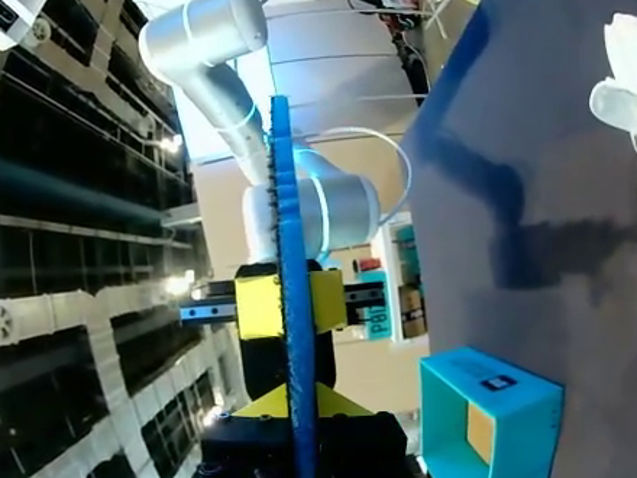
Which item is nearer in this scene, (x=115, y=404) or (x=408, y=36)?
(x=408, y=36)

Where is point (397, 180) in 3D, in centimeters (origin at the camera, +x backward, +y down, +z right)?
(-220.5, -44.2, 58.6)

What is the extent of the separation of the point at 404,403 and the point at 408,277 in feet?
4.474

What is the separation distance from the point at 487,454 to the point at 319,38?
2796 millimetres

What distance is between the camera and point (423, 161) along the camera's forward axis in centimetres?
82.8

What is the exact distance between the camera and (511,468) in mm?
293

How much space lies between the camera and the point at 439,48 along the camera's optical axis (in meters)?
1.776

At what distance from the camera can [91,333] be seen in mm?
3521

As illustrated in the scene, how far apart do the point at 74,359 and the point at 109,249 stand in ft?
6.310

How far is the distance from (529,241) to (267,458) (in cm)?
50.8

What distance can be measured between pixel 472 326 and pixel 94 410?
4970mm

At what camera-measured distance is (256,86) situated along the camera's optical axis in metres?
1.740

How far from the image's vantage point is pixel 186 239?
6174mm

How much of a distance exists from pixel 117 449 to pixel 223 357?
3628mm

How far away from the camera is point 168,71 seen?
0.362 meters

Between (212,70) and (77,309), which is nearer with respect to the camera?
(212,70)

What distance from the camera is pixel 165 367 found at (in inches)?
199.28

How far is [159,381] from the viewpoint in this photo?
4.774 m

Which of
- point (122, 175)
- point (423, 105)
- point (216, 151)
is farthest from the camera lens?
point (122, 175)

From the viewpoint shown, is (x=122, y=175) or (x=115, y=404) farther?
(x=122, y=175)

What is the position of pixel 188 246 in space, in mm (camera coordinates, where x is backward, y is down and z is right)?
(-6196, 136, -2788)

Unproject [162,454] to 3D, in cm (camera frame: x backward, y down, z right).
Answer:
(-416.3, 400.4, -293.4)

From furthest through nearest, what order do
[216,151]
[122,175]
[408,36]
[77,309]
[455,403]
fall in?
[122,175]
[77,309]
[408,36]
[216,151]
[455,403]
